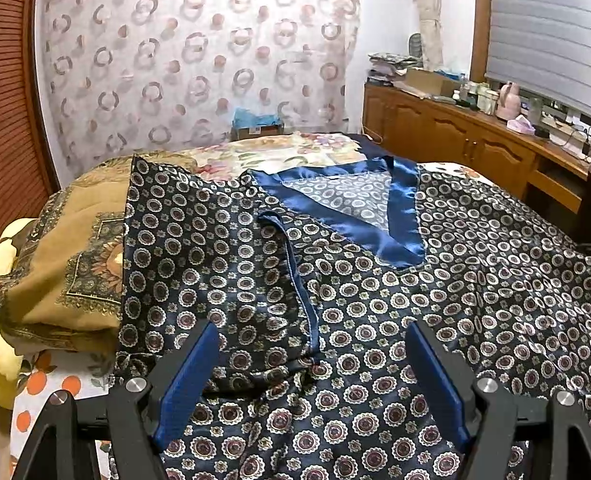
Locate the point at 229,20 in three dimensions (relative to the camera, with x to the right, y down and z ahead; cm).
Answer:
(-44.5, -142.1, 151.2)

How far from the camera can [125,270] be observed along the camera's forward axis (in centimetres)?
19.0

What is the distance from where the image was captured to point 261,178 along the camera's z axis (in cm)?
39.1

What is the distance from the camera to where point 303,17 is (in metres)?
1.630

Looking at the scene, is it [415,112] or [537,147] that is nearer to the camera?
[537,147]

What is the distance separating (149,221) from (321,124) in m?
2.096

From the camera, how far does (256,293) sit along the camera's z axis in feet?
0.783

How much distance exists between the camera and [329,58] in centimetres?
185.9

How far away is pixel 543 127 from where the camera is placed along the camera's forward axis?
1102 mm

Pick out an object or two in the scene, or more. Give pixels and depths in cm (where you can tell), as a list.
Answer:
- shiny blue V-neck band [396, 225]
- wooden cabinet [463, 139]: 133.1 cm
- tan patterned cloth [73, 264]: 18.3 cm
- thin blue strap [300, 283]: 23.0 cm

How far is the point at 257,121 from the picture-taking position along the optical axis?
6.160 feet

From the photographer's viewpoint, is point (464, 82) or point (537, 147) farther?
point (464, 82)

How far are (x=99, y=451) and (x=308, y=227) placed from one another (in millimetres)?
276

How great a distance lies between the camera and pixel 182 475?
0.404ft

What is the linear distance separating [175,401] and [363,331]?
164mm

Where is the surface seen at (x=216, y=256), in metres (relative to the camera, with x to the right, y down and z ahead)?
(-0.070, 0.014, 0.259)

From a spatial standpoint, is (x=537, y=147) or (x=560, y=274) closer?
(x=560, y=274)

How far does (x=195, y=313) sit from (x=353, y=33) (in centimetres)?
227.4
